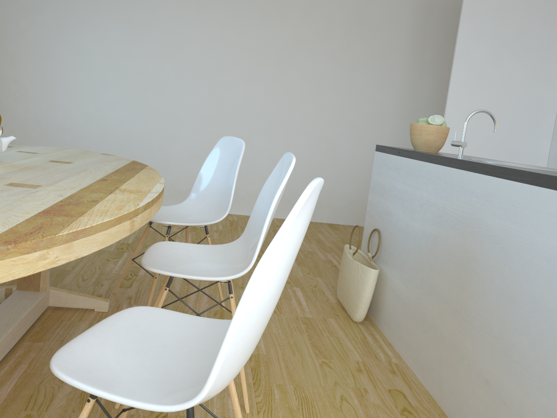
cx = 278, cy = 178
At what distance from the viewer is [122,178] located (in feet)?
5.90

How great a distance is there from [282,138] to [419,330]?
3213mm

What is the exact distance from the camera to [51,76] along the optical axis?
4.69 metres

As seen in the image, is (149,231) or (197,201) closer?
(197,201)

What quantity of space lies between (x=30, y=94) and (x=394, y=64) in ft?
12.1

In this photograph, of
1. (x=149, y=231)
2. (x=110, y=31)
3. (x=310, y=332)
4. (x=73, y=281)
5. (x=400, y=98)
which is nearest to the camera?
(x=310, y=332)

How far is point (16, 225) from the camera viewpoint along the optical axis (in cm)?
100

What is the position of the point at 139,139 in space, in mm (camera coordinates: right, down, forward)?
(-1406, -394, 4872)

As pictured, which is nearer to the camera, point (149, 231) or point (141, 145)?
point (149, 231)

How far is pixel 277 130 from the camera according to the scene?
504 centimetres

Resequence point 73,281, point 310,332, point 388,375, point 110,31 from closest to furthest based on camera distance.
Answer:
point 388,375, point 310,332, point 73,281, point 110,31

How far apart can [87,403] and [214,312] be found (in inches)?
59.7

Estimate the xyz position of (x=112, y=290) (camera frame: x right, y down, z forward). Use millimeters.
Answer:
(-896, 607, 2604)

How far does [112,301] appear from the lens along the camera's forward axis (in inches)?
96.9

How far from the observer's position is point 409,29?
5093mm

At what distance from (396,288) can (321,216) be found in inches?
112

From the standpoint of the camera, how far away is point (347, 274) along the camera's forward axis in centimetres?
270

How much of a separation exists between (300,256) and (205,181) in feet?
4.43

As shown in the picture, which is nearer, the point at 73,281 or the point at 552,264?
the point at 552,264

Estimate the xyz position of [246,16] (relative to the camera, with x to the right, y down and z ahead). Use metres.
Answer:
(-0.32, -1.63, 4.86)

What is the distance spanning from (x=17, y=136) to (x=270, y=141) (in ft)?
8.20

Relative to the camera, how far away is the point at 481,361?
1.63 metres

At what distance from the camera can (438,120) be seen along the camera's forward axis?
2.50 metres
